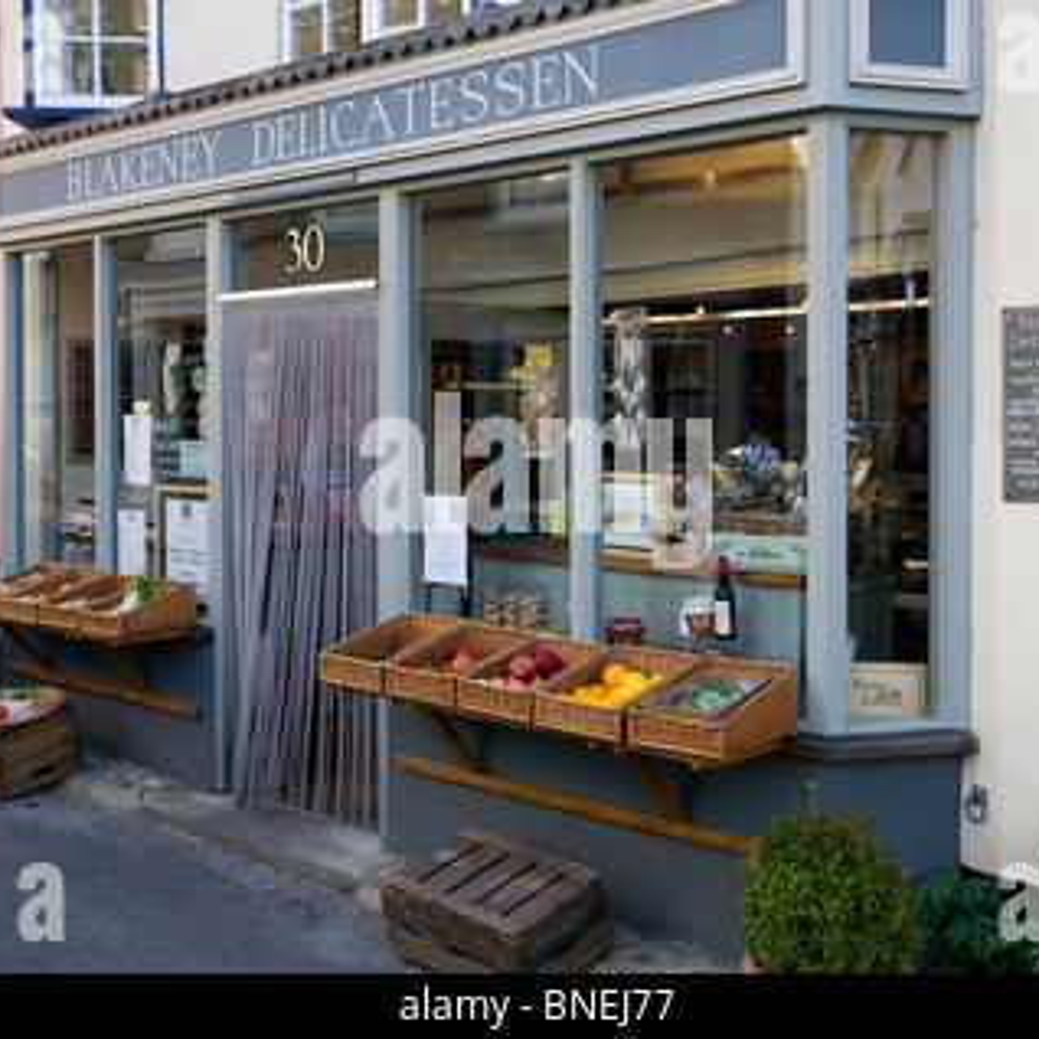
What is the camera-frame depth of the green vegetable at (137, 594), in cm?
678.5
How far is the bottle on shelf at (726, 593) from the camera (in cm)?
517.6
